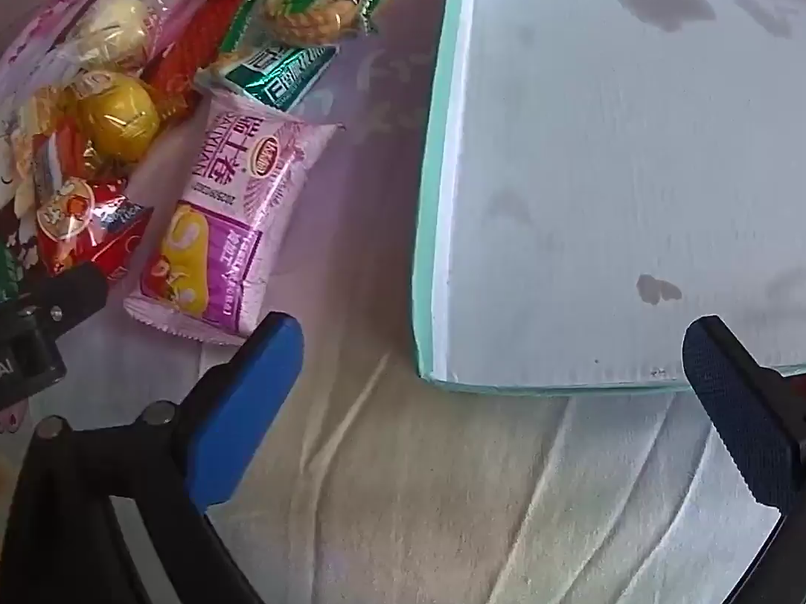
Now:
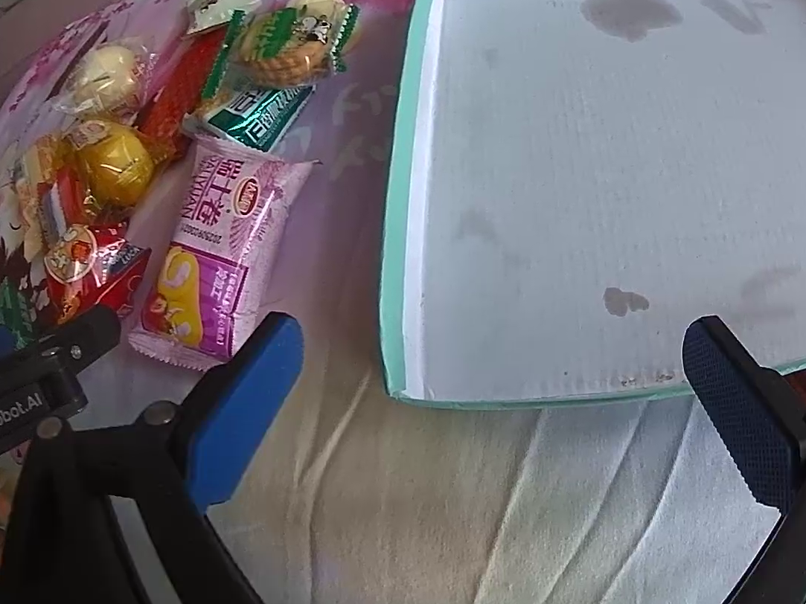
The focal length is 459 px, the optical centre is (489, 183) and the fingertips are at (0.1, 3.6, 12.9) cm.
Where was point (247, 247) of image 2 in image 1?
[262, 210]
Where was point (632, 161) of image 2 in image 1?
[666, 152]
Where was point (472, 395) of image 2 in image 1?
[499, 380]
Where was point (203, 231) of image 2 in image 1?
[215, 190]
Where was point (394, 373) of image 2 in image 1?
[423, 353]
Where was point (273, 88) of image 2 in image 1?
[297, 46]
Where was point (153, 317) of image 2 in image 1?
[154, 282]
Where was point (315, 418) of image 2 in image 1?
[327, 399]
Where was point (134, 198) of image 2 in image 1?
[137, 154]
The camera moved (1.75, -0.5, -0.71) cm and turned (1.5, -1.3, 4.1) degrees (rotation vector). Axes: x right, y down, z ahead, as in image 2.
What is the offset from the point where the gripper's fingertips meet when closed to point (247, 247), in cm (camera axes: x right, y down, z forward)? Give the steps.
Same point in image 1: (262, 210)
Lens distortion: too large to triangulate
Depth: about 16.2 cm
Right of the camera: about -9.6 cm
Down from the camera: about 2.5 cm
Offset = (right, down, depth) - fingertips = (-9.6, 2.5, 16.2) - (0.1, 3.6, 12.9) = (-9.7, -1.1, 3.3) cm
Would closing now pinch that exact spot? no
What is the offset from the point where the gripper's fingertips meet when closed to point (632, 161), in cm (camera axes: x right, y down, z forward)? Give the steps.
Same point in image 1: (666, 152)
Lens distortion: too large to triangulate
Depth: about 19.0 cm
Right of the camera: about 6.1 cm
Down from the camera: about -0.9 cm
Offset = (right, down, depth) - fingertips = (6.1, -0.9, 19.0) - (0.1, 3.6, 12.9) = (6.0, -4.5, 6.1) cm
Would closing now pinch that exact spot? no
